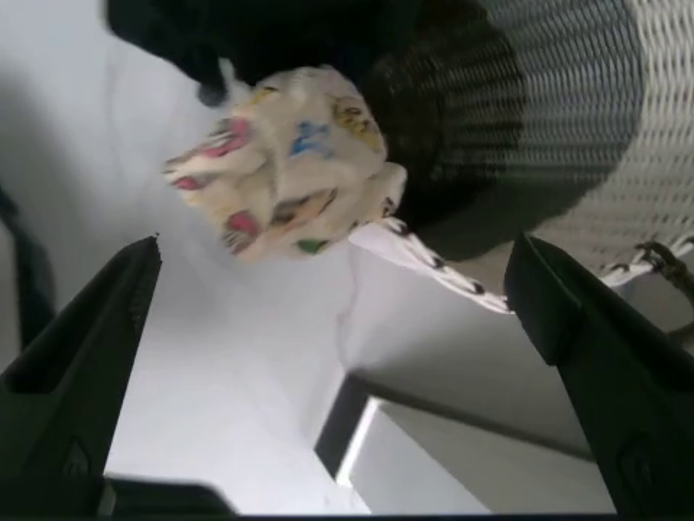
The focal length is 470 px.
Input: Is the point at column 496, row 200 in front of the point at column 647, row 282, as seen from the camera? Return a boolean.
Output: True
Input: distance camera the point at column 347, row 319
Use centimetres.
Output: 81.0
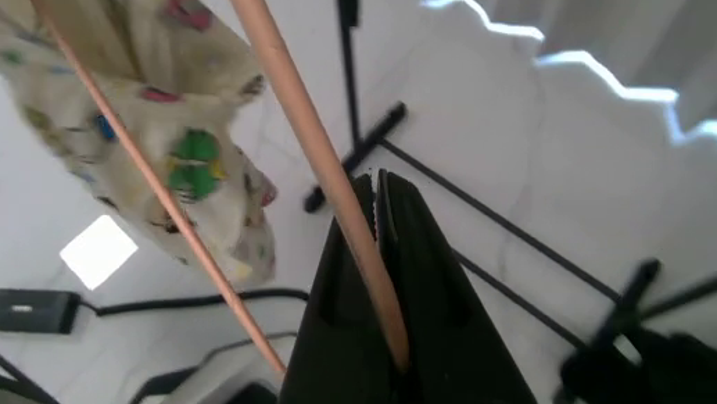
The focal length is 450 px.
Input: distance camera the point at column 4, row 297
Use centimetres.
Output: 101.3
